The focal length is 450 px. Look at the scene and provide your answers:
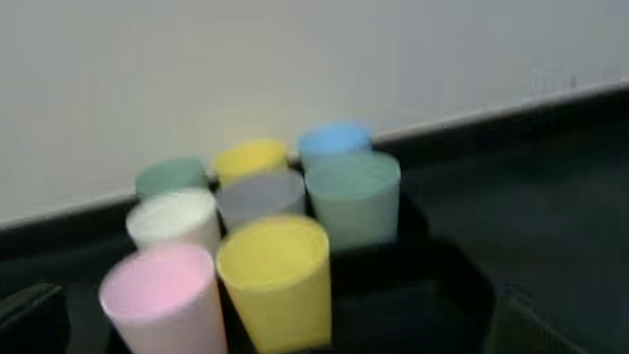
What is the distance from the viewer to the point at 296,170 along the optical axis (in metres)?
0.501

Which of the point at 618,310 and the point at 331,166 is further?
the point at 331,166

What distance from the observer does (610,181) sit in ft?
1.525

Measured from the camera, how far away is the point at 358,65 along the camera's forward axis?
19.17 inches

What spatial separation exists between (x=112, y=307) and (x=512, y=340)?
24.9cm

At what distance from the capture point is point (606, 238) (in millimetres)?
393

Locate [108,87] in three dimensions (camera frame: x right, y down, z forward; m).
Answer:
(-0.217, -0.094, 0.448)

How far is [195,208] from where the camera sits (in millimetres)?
393

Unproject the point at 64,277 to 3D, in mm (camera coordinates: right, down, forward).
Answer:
(-270, 109, 452)

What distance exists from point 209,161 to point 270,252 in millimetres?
206

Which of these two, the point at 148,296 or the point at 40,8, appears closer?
the point at 148,296

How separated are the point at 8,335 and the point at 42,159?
0.468 m

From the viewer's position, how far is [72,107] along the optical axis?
44.9 cm

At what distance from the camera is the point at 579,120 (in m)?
0.554

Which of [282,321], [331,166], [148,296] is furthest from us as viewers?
[331,166]

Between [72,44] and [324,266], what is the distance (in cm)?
34.7

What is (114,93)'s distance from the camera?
0.451 metres

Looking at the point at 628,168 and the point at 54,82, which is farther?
the point at 628,168

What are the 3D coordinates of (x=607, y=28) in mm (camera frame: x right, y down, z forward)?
(315, -162, 529)

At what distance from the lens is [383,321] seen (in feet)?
1.115

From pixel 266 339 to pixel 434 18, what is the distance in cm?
37.0

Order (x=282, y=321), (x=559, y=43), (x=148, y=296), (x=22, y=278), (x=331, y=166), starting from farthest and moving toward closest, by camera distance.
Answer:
(x=559, y=43)
(x=22, y=278)
(x=331, y=166)
(x=148, y=296)
(x=282, y=321)

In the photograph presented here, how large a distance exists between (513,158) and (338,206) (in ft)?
0.925
